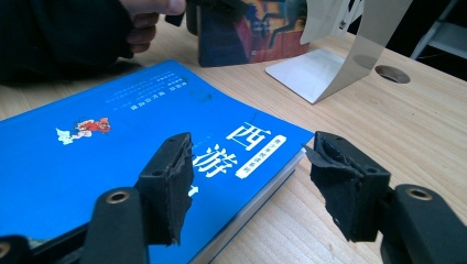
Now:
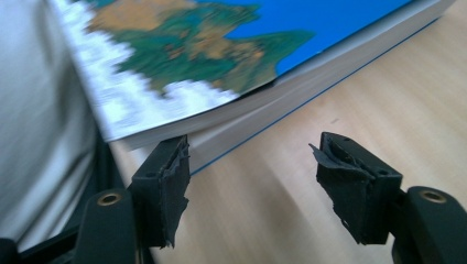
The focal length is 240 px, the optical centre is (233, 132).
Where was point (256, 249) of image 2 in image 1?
out of view
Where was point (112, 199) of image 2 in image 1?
on the gripper
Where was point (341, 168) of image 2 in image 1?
on the gripper
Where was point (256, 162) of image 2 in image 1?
out of view
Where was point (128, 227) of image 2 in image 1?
on the gripper
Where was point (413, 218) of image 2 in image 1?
on the gripper
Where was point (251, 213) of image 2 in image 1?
out of view
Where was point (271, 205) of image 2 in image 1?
out of view
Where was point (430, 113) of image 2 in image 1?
out of view
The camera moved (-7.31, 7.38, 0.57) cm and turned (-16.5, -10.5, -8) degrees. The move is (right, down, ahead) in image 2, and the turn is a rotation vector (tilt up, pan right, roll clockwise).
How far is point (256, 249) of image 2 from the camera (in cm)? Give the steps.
Match in image 1: out of view, so can't triangulate
Depth by eye ≈ 10.7 cm
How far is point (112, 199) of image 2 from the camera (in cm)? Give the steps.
Match in image 1: it moves with the camera, so can't triangulate
Depth by eye ≈ 6.5 cm
